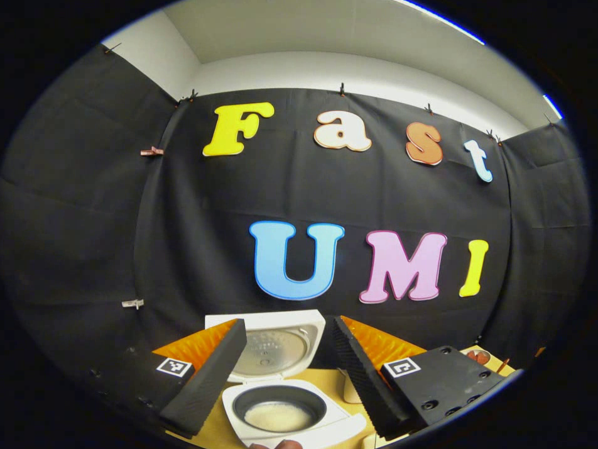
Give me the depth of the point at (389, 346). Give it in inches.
around 3.5 in
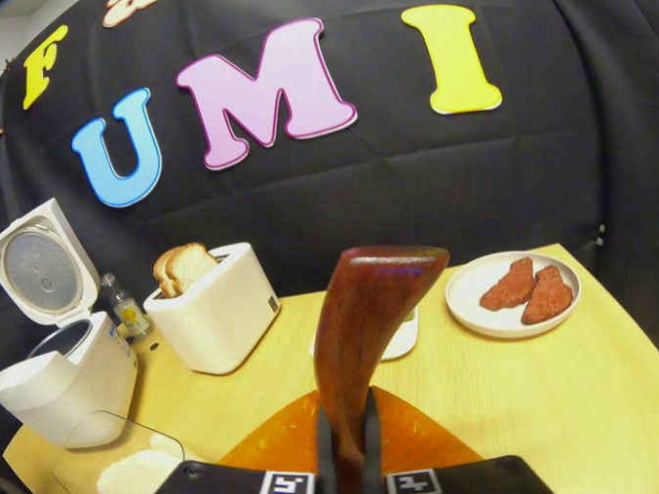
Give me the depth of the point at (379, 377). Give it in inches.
around 13.7 in
